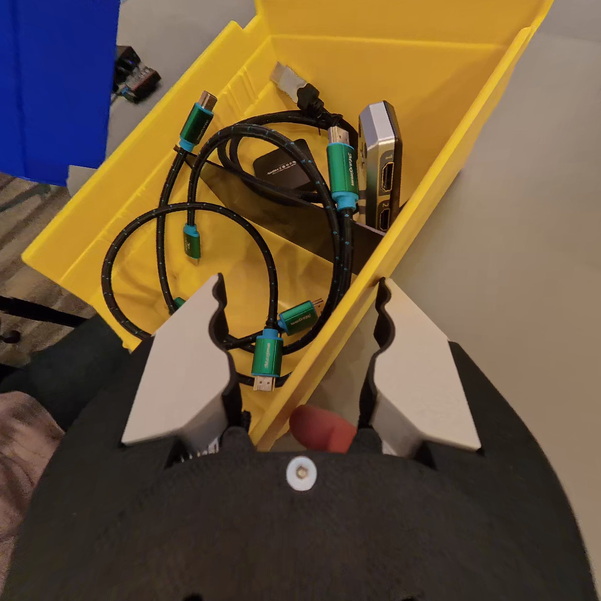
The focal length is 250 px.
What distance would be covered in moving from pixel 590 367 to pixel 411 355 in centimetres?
15.3

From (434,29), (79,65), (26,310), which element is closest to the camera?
(434,29)

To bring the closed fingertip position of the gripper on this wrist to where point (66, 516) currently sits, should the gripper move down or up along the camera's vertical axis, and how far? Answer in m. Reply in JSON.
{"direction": "down", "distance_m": 0.054}

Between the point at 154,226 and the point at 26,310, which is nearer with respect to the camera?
the point at 154,226

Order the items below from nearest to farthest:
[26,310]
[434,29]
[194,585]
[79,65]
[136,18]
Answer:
1. [194,585]
2. [434,29]
3. [79,65]
4. [26,310]
5. [136,18]

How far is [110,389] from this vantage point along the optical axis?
70mm

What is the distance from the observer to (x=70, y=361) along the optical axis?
0.284 metres

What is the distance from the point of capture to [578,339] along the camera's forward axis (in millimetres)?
155

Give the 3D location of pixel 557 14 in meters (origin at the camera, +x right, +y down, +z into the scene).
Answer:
(0.249, -0.277, 0.244)

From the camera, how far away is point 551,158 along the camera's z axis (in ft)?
0.652

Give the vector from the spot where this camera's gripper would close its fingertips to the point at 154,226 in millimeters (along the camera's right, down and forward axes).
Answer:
(-121, -47, 57)

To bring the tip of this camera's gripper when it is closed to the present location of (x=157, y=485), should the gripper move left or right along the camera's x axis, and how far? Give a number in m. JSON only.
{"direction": "left", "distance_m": 0.027}

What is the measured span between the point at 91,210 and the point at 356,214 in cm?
19.1

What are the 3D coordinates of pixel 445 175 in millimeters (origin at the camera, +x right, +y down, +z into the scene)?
(80, -69, 139)

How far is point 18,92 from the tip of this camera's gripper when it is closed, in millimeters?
220

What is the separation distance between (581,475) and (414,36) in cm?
27.2

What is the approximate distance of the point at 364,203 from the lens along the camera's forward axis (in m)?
0.154

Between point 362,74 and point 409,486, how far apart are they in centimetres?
25.3

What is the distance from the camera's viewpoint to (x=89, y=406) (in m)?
0.065

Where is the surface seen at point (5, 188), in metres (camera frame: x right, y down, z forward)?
(-2.451, -0.929, 2.093)

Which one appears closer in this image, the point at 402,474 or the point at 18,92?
the point at 402,474

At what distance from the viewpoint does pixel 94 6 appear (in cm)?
16.1

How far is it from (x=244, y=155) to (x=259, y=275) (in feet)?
0.378

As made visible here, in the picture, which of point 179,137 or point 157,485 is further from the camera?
point 179,137

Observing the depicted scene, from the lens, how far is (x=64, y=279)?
18.2 cm

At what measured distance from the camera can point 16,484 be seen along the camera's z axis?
204 millimetres

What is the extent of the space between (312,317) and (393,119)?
0.392 feet
